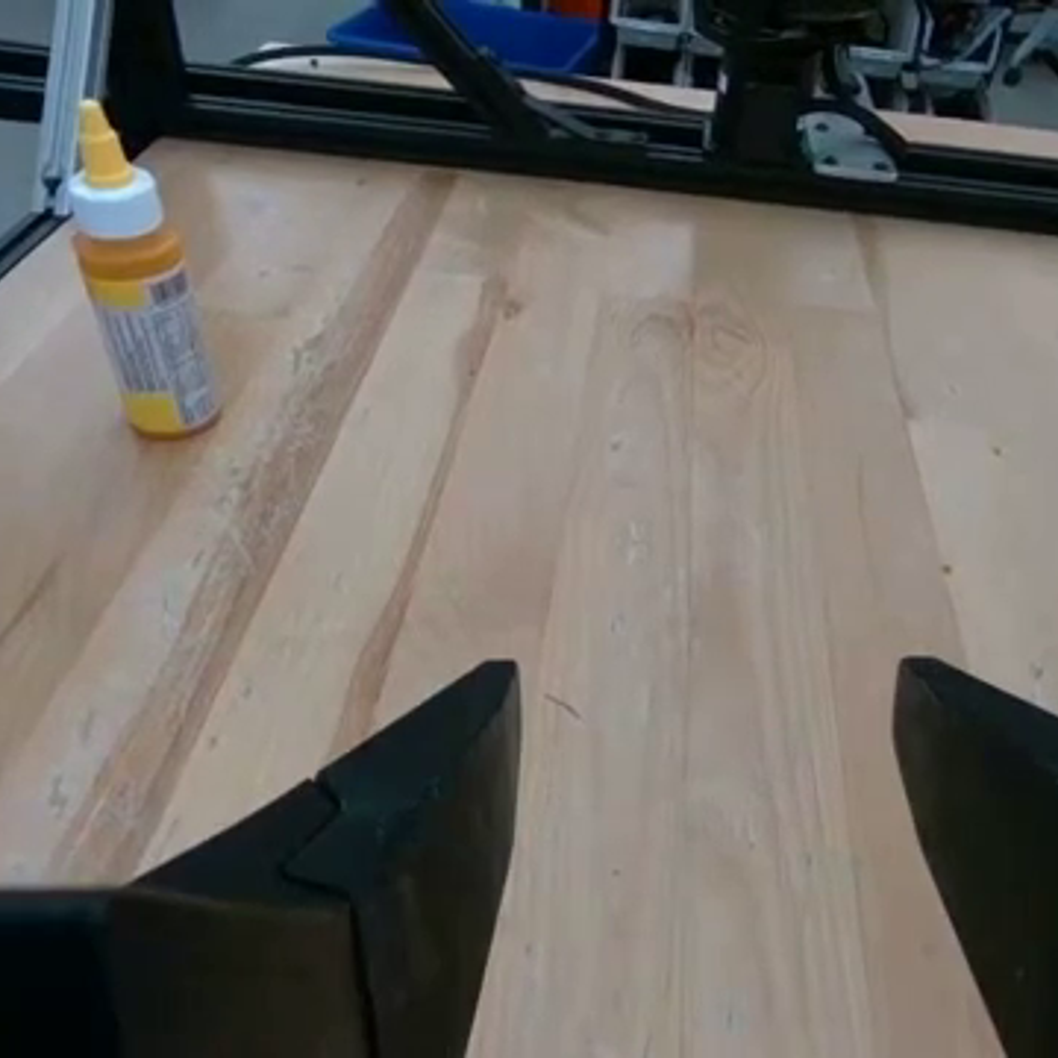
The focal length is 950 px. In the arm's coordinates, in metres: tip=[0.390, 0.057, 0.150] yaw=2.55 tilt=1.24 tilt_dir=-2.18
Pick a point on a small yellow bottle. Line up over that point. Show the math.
Small yellow bottle: pixel (148, 280)
Where the gripper would land: below the picture
Offset right in the picture ~ -0.168 m
Offset up in the picture ~ 0.232 m
Picture right, in the arm's axes = (cos(yaw), sin(yaw)) = (cos(2.55), sin(2.55)) = (-0.830, 0.558)
Picture up, in the arm's axes = (-sin(yaw), cos(yaw)) = (-0.558, -0.830)
Move = offset right * picture right + offset up * picture up = -0.168 * (-0.830, 0.558) + 0.232 * (-0.558, -0.830) = (0.010, -0.286) m
Target = tip + move = (0.390, 0.057) + (0.010, -0.286) = (0.400, -0.229) m
Distance to move = sqrt(0.010**2 + (-0.286)**2) = 0.286 m
Lined up already (within 0.02 m)? 0.286 >= 0.02, so no
